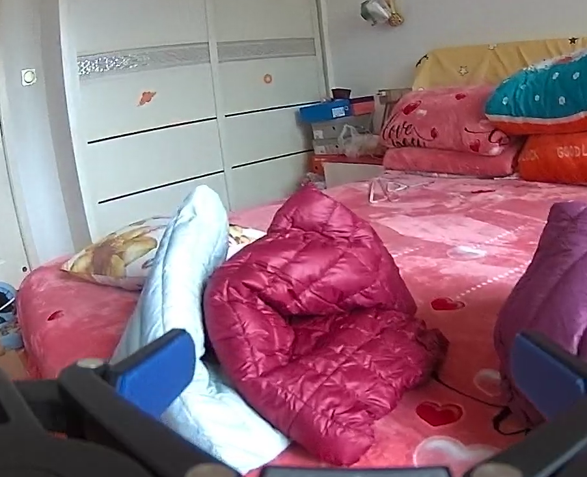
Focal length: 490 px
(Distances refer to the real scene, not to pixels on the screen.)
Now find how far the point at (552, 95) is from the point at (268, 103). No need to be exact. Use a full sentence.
The distance separating the point at (268, 103) and the point at (552, 95) is roughly 1.7 m.

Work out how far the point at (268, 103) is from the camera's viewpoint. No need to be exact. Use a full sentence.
The distance from the camera to the point at (268, 103) is 2.7 m.

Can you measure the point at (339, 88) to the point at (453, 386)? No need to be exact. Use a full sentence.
The real-world distance between the point at (339, 88) and the point at (453, 386) is approximately 2.6 m.

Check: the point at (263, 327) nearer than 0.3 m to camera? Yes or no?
No

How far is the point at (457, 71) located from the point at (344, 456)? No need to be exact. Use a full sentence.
As the crow flies, the point at (457, 71) to the point at (344, 456) is 2.2 m.

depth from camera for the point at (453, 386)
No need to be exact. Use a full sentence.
The point at (453, 386) appears at a camera distance of 0.6 m.

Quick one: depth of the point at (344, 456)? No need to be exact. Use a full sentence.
The point at (344, 456) lies at roughly 0.4 m from the camera.

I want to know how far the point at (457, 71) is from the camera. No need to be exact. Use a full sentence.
The z-distance from the camera to the point at (457, 71) is 2.2 m.

